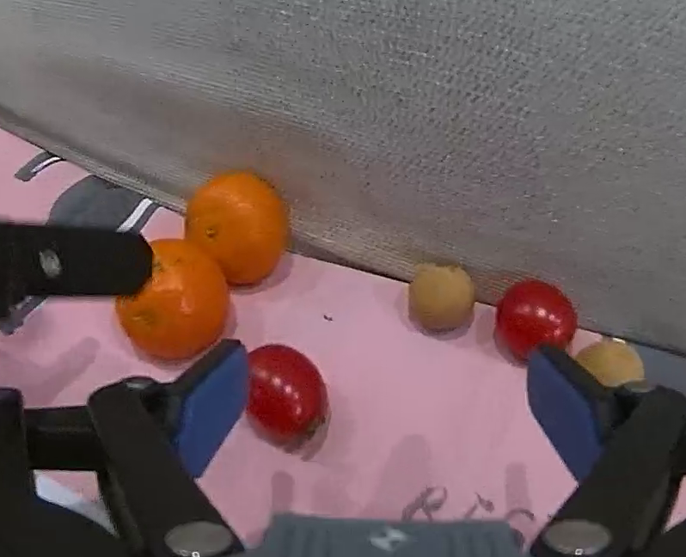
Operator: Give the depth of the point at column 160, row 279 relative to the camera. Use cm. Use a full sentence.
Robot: The camera sees the point at column 160, row 279 at a depth of 23.6 cm.
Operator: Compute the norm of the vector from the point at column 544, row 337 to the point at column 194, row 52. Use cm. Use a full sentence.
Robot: The estimated distance from the point at column 194, row 52 to the point at column 544, row 337 is 18.1 cm.
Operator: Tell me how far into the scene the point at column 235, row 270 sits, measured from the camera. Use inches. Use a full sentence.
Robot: From the lens, the point at column 235, row 270 is about 10.5 in away.
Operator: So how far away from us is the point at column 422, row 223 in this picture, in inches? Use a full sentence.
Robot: Measured from the camera, the point at column 422, row 223 is 9.9 in away.
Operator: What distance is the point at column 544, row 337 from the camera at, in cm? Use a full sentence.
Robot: Seen from the camera, the point at column 544, row 337 lies at a depth of 23.1 cm.
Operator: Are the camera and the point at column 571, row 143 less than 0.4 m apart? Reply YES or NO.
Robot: YES
